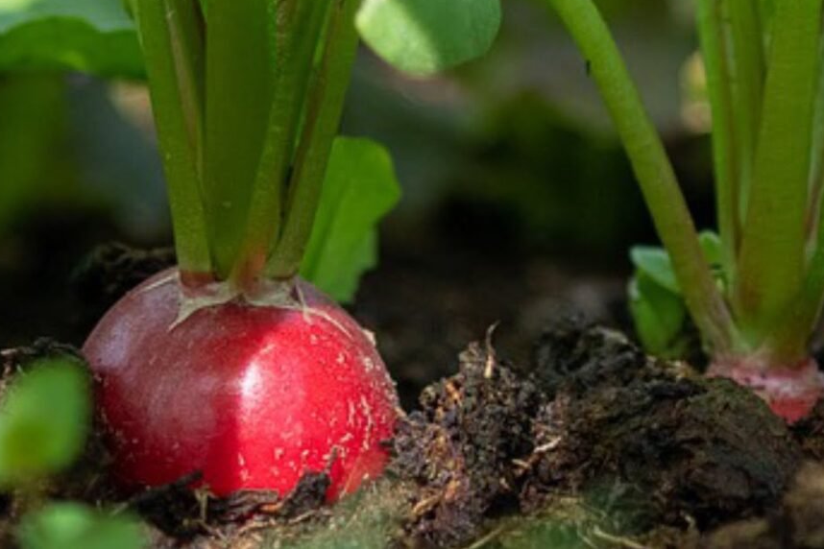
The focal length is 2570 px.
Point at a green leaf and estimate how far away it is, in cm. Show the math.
Pixel: (350, 216)
Edges: (328, 293), (369, 139)
Apparent size = √((369 − 328)² + (293 − 139)²) = 159 px
True size ≈ 1.8 cm
Distance from the camera = focal length × true size / apparent size = 2570 × 1.8 / 159 = 29.1 cm
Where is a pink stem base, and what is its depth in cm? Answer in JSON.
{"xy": [780, 384], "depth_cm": 26.6}
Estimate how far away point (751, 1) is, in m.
0.273
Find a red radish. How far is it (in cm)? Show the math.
Pixel: (240, 389)
Edges: (90, 364), (396, 414)
Apparent size = √((396 − 90)² + (414 − 364)²) = 310 px
True size ≈ 2.9 cm
Distance from the camera = focal length × true size / apparent size = 2570 × 2.9 / 310 = 24.0 cm
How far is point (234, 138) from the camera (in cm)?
24.3
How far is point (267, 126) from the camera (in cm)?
24.5
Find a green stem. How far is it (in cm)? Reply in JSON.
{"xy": [317, 135], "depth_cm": 24.7}
